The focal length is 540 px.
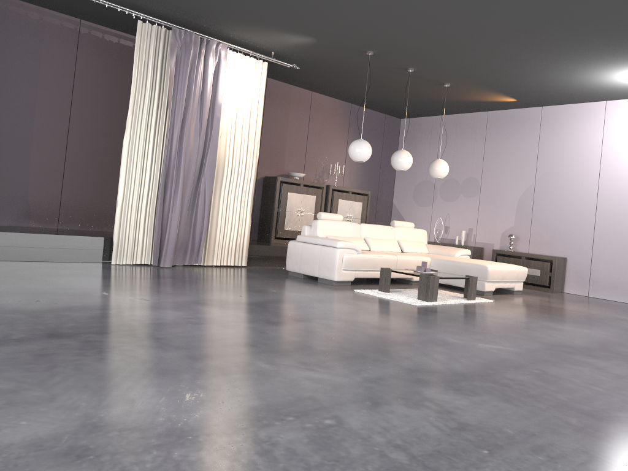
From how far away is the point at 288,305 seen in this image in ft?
15.2

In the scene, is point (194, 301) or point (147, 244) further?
point (147, 244)

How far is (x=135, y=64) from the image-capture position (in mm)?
6284

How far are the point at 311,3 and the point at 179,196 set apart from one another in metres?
2.69

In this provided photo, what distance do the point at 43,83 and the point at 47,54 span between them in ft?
1.19

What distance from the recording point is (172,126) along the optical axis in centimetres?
653

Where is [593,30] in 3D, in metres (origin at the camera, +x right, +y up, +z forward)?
(2.91, 1.85, 5.66)

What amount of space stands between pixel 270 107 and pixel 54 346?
6801 mm

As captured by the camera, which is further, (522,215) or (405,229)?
(522,215)

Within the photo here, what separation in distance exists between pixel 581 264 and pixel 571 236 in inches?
18.1

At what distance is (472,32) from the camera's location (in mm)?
6055

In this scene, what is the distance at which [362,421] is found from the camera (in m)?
2.11

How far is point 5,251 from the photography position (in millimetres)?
5637

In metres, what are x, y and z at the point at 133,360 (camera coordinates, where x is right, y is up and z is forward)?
(-0.86, -0.73, 2.59)

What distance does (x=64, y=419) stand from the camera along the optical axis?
1.84 meters

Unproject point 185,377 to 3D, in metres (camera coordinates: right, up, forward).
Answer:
(-0.57, -0.75, 2.42)

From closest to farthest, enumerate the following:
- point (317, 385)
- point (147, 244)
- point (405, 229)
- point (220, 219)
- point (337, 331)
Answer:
point (317, 385)
point (337, 331)
point (147, 244)
point (220, 219)
point (405, 229)

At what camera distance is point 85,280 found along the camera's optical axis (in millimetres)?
4882

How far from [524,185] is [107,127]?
662 centimetres

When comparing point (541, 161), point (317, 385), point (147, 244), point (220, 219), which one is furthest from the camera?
point (541, 161)

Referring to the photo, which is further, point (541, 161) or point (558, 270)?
point (541, 161)

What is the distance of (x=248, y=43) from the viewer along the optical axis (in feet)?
23.9

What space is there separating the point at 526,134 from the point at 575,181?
1186mm
